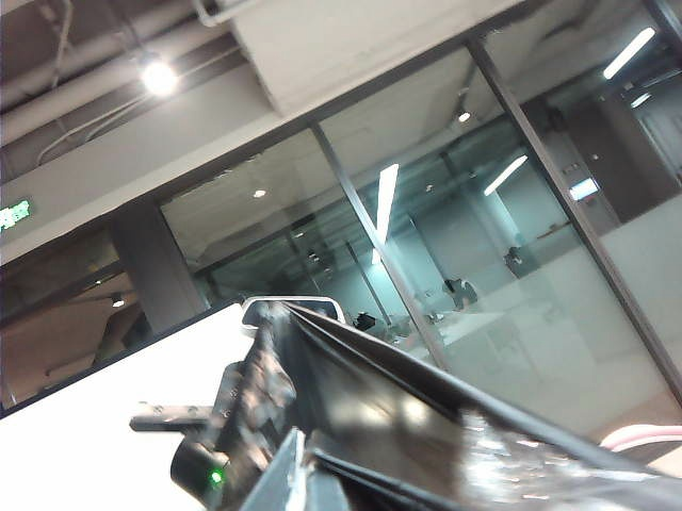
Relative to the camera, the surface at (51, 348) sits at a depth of 132.3 inches.
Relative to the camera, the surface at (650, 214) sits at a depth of 108.4 inches.
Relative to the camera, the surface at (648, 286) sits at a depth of 105.8 inches.
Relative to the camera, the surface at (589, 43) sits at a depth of 124.8 inches.
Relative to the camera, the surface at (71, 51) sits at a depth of 92.7 inches.
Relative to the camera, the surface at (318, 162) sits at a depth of 126.6 inches.
